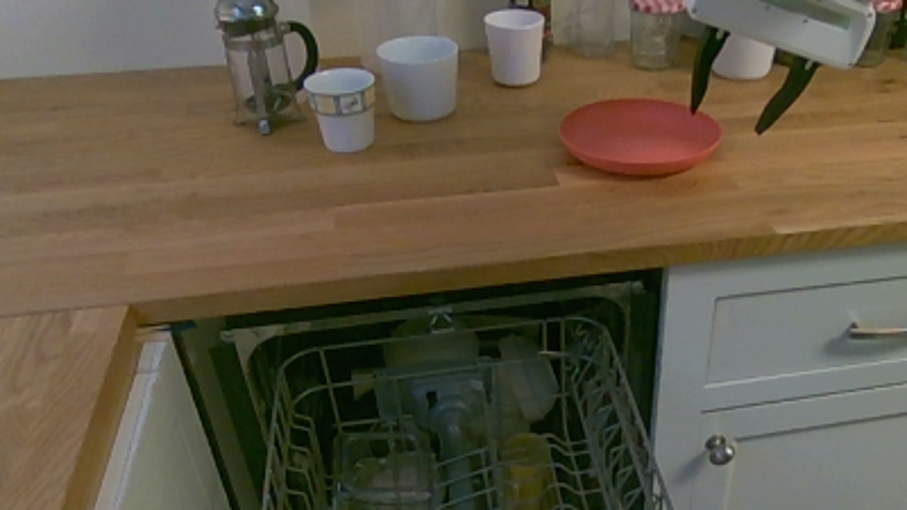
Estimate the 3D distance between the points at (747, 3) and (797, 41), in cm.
7.2
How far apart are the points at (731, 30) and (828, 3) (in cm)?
10.0
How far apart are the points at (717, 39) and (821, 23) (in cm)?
10.8
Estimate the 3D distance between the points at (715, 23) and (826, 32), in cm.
12.0
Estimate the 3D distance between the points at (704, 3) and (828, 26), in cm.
13.7
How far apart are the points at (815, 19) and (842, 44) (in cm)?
4.4
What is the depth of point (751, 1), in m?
0.892
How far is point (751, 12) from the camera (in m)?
0.899
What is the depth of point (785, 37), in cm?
91.9
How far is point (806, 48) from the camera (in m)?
0.928
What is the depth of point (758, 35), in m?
0.915
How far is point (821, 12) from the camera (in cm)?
90.7
